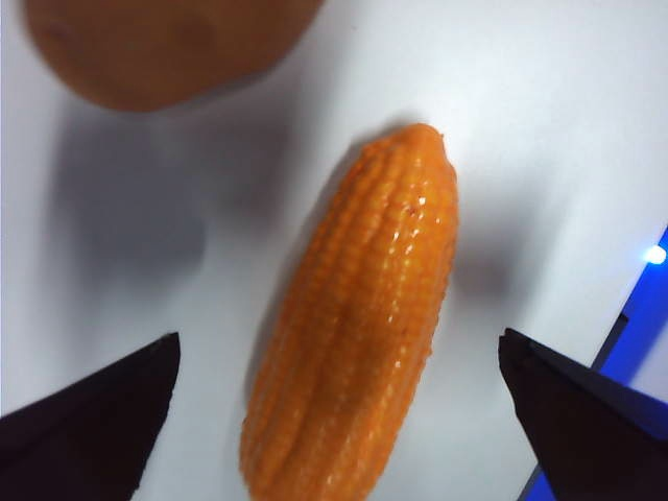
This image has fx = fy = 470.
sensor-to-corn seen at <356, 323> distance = 14.3 centimeters
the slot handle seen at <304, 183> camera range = no slot handle in view
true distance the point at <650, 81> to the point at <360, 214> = 10.7 centimeters
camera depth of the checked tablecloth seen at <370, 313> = no checked tablecloth visible
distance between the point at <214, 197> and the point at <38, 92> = 7.4 centimeters
